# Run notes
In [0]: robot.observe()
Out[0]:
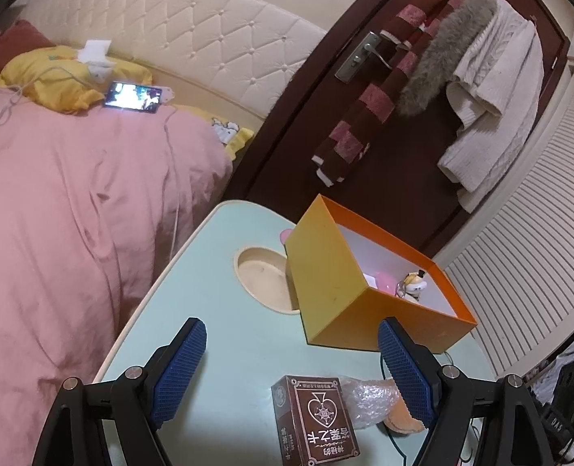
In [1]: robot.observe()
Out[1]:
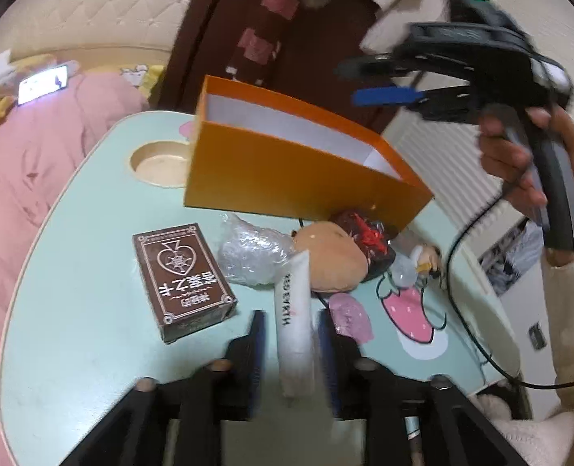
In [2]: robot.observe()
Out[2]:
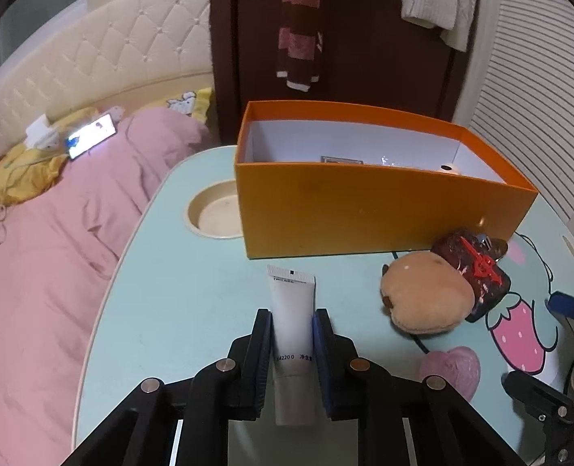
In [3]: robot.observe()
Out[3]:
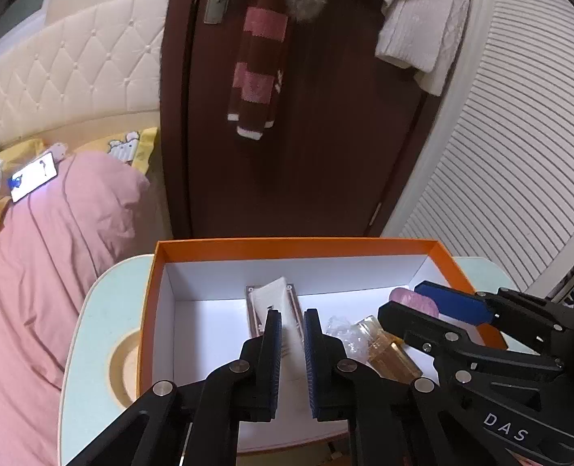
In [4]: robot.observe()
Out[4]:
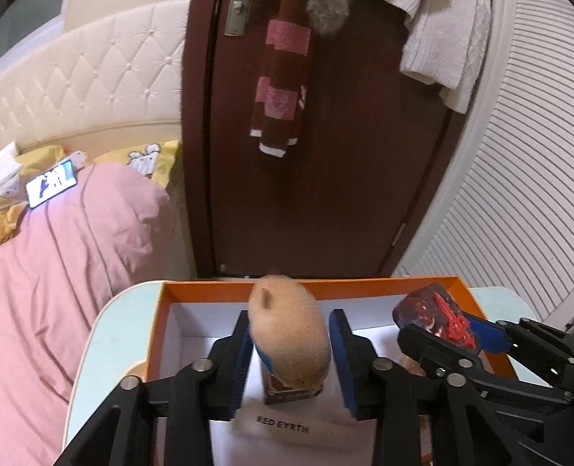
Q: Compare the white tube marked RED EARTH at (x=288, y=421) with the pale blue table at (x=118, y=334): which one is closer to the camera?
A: the white tube marked RED EARTH
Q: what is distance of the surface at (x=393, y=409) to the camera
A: 5.0 cm
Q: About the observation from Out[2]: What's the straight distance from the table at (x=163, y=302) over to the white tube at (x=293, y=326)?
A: 8.0 cm
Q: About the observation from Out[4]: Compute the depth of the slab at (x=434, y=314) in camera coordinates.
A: 11.4 cm
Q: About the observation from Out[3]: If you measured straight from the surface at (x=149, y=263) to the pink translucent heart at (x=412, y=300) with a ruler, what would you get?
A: 21.4 cm
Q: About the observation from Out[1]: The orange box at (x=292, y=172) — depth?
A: 16.9 cm
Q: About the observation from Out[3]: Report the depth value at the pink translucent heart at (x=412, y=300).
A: 12.8 cm
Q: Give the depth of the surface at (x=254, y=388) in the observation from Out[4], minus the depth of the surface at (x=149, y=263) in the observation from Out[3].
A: -5.9 cm
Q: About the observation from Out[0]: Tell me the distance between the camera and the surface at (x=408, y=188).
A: 75.5 cm
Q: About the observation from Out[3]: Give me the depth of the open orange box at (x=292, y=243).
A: 16.8 cm
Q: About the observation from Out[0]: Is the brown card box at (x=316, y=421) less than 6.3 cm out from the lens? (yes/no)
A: no
